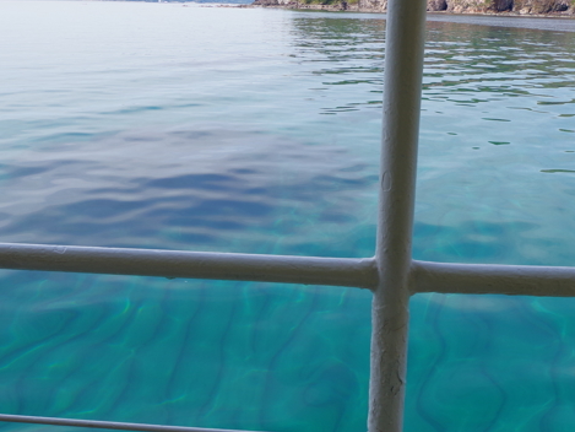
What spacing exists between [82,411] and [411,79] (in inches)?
146

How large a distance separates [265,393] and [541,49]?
59.7ft

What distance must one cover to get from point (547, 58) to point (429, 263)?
1837cm

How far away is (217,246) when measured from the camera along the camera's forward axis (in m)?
5.75

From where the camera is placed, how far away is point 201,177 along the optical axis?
7.38 meters

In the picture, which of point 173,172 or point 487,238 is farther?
point 173,172

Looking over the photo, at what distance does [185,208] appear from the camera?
6.50 m

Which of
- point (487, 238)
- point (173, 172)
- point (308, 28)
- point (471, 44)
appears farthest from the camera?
point (308, 28)

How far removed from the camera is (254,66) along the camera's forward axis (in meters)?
15.6

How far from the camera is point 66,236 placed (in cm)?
594

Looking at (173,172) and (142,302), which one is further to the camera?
(173,172)

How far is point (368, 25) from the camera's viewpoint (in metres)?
29.7

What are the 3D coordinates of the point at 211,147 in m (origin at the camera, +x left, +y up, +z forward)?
(1.01, 0.92, 8.53)

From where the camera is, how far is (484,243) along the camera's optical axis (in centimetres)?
616

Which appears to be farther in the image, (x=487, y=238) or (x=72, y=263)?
(x=487, y=238)

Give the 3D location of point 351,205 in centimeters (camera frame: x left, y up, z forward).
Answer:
(-65, 12, 669)

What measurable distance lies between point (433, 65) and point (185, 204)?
1034 centimetres

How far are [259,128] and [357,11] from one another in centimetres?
4151

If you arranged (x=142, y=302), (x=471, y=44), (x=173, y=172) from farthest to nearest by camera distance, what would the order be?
1. (x=471, y=44)
2. (x=173, y=172)
3. (x=142, y=302)

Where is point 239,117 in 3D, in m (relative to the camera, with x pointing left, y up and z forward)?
(0.78, 1.60, 10.30)

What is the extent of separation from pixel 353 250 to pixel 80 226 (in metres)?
2.55

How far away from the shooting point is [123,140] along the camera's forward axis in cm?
875

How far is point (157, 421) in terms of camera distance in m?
3.71
